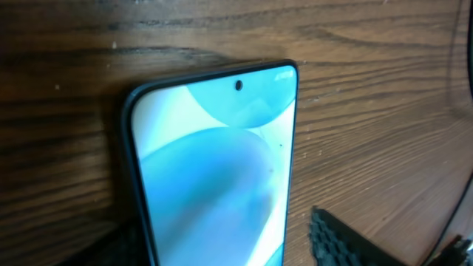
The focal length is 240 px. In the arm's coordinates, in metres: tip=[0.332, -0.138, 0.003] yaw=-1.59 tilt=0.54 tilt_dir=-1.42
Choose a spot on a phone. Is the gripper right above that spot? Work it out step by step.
Phone: at (208, 121)
Where the gripper would land: (231, 214)
Gap right in the image ≈ -0.008 m
Gap up in the image ≈ 0.040 m
Image right, in the arm's axes = (cos(yaw), sin(yaw)) = (cos(-1.59), sin(-1.59)) = (-0.019, -1.000)
Image up, in the arm's axes = (-sin(yaw), cos(yaw)) = (1.000, -0.019)
Move = gap right × image right + gap up × image up = -0.008 × (-0.019, -1.000) + 0.040 × (1.000, -0.019) = (0.040, 0.007) m
New position = tip + move = (0.332, -0.138) + (0.040, 0.007) = (0.372, -0.131) m
Distance to move = √(0.040² + 0.007²) = 0.041 m
Lined up (within 0.02 m)? 0.041 ≥ 0.02, so no
